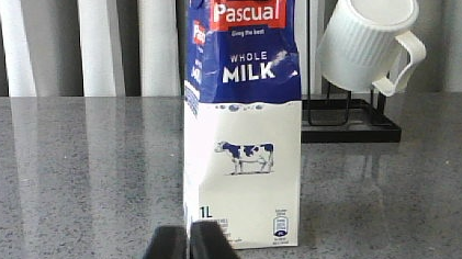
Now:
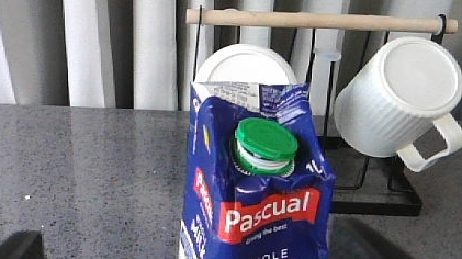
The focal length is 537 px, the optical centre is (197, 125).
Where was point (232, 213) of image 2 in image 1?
[219, 6]
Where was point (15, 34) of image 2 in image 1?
[37, 30]
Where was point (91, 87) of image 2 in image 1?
[103, 77]
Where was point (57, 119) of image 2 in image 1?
[74, 103]
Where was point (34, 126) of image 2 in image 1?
[53, 106]
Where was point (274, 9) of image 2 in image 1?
hidden
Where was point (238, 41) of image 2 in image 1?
hidden
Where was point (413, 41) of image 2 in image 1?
out of view
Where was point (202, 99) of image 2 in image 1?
out of view
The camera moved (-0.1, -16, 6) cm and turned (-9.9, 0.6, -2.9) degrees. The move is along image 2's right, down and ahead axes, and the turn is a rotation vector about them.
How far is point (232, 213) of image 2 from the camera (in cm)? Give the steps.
In image 1: (219, 6)
Lens distortion: small
Without the rotation = (219, 6) rotated by (9.9, -0.6, 2.9) degrees = (223, -95)
Disparity in y = -95 - 213 = -308 px
Pixels from centre = -95 - 125 = -220 px
Depth = (focal length * move down - pixels from centre * move ahead) / disparity = (537 * (-16) - (-220) * 6) / (-308) = (-8592 - (-1320)) / (-308) = -7272 / (-308) = 23.6 cm
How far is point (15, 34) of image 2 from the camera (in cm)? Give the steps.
In image 1: (37, 30)
Lens distortion: small
Without the rotation = (37, 30) rotated by (9.9, -0.6, 2.9) degrees = (31, -79)
Disparity in y = -79 - 34 = -113 px
Pixels from centre = -79 - 125 = -204 px
Depth = (focal length * move down - pixels from centre * move ahead) / disparity = (537 * (-16) - (-204) * 6) / (-113) = (-8592 - (-1224)) / (-113) = -7368 / (-113) = 65.2 cm
